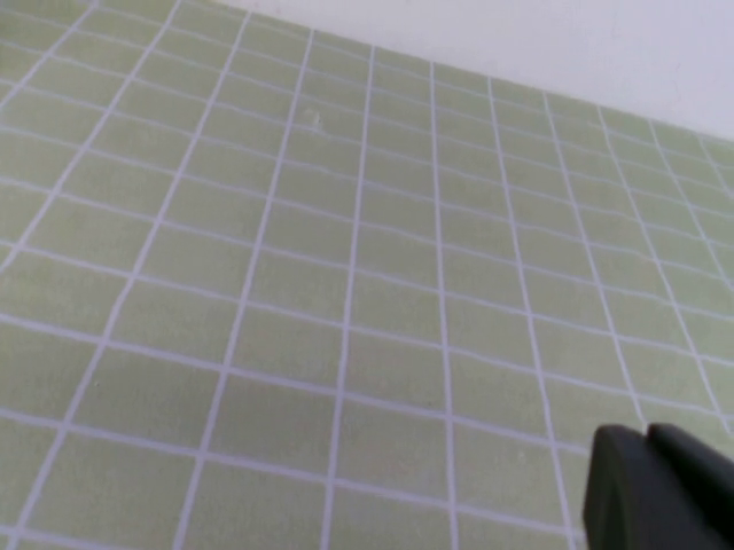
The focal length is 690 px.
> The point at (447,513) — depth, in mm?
approx. 272 millimetres
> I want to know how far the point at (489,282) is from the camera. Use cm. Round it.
approx. 39 centimetres
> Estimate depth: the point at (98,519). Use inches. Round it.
approx. 9 inches
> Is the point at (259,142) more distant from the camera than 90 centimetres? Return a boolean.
false
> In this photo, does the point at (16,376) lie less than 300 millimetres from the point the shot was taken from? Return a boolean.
true
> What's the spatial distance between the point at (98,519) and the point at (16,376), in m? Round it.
approx. 0.07 metres
